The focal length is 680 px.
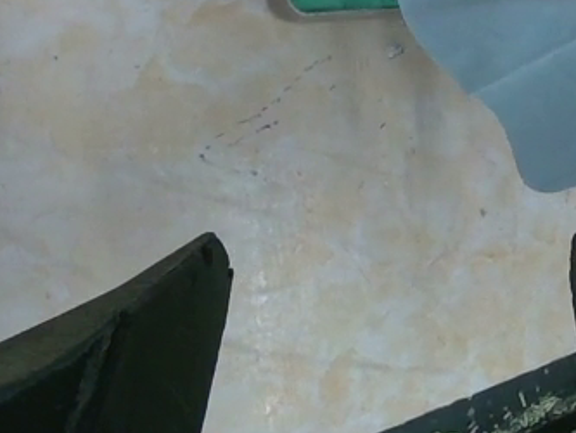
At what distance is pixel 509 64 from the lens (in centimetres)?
21.1

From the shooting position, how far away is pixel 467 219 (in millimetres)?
311

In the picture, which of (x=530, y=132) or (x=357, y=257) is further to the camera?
(x=357, y=257)

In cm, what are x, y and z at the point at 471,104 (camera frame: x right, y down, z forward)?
(8.6, -5.2, 30.7)

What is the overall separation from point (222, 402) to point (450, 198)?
0.131 m

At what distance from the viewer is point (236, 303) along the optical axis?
0.863ft

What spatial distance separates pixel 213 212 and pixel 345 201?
0.056 meters

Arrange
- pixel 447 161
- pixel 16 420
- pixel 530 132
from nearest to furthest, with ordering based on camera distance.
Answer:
pixel 16 420, pixel 530 132, pixel 447 161

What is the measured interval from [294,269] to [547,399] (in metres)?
0.187

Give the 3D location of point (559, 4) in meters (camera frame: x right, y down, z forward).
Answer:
(0.085, -0.067, 0.199)

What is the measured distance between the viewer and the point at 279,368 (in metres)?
0.273

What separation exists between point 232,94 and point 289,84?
0.024 metres

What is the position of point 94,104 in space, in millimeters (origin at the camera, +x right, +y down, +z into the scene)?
(-64, -38, 235)

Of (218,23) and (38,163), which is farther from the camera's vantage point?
(218,23)

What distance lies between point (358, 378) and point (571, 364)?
153mm

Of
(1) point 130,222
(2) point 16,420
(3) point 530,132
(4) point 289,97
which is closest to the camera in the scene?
(2) point 16,420

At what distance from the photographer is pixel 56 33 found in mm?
228

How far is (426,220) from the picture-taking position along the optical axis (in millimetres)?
300

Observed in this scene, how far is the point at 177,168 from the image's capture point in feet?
0.816

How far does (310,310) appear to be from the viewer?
0.909 feet

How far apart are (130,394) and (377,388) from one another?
20.7cm

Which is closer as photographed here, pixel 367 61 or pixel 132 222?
pixel 132 222

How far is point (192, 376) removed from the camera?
0.426ft
